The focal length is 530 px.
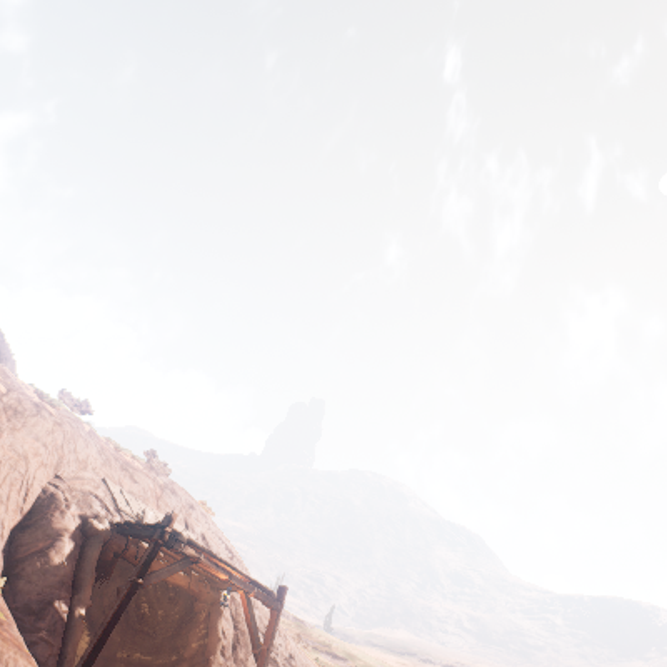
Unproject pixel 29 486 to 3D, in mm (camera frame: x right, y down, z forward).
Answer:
(-7459, 3749, 13403)

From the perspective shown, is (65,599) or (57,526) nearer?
(65,599)

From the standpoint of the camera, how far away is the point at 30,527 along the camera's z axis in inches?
503

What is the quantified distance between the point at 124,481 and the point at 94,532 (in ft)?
13.7

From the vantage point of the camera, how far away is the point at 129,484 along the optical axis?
58.0 ft

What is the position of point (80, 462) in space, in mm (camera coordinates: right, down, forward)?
(-7437, 3816, 16054)

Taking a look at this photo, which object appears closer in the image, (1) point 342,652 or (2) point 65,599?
(2) point 65,599

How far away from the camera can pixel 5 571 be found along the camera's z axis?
1194cm

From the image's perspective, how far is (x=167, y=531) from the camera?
1267 centimetres

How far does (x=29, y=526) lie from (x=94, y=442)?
202 inches

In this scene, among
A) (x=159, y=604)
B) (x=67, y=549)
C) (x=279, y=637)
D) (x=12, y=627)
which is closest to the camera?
(x=12, y=627)

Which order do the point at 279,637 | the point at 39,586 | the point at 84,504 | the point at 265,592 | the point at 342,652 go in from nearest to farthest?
1. the point at 39,586
2. the point at 84,504
3. the point at 265,592
4. the point at 279,637
5. the point at 342,652

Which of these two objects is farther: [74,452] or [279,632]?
[279,632]

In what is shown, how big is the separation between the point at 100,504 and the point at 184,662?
539 cm

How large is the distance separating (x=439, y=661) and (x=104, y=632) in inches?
2745

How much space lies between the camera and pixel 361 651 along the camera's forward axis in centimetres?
6066

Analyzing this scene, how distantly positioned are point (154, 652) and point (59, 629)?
20.6 feet

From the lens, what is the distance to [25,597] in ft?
37.8

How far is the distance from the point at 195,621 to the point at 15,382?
9106 millimetres

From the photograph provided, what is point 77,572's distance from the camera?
12885 millimetres

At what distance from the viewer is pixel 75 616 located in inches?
477

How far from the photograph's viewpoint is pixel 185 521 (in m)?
19.0

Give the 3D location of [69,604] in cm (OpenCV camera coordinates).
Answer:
(-586, 603, 1217)
